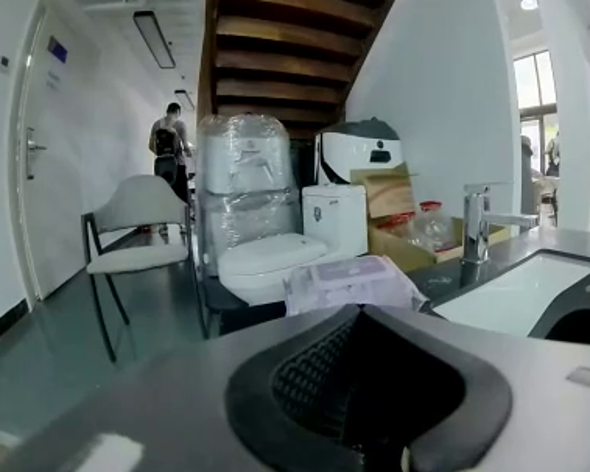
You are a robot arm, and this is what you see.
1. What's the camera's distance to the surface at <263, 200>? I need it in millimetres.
1333 mm
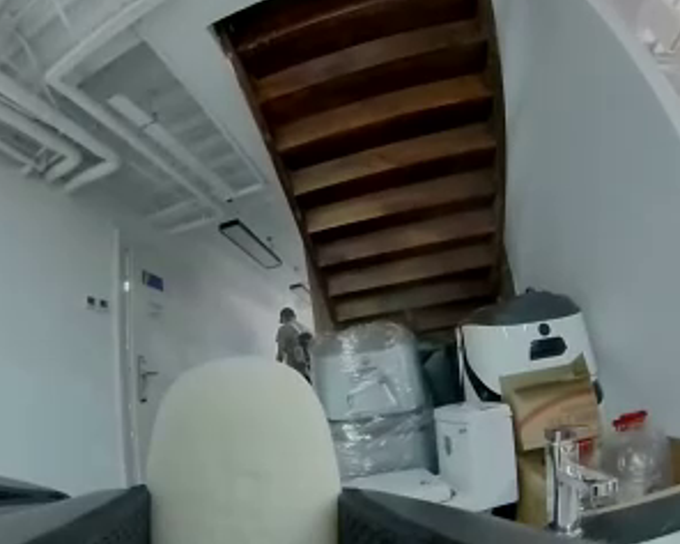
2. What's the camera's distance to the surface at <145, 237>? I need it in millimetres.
2601 mm
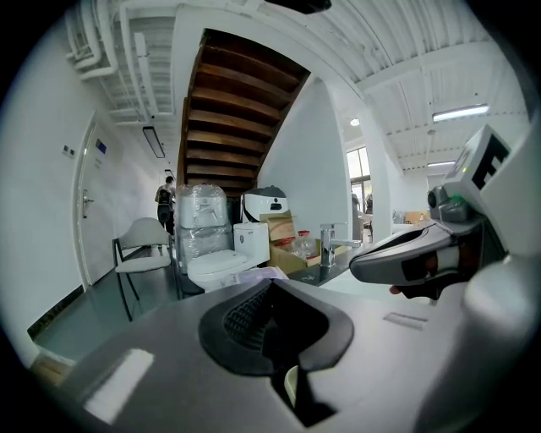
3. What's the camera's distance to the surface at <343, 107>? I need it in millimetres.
1852 mm
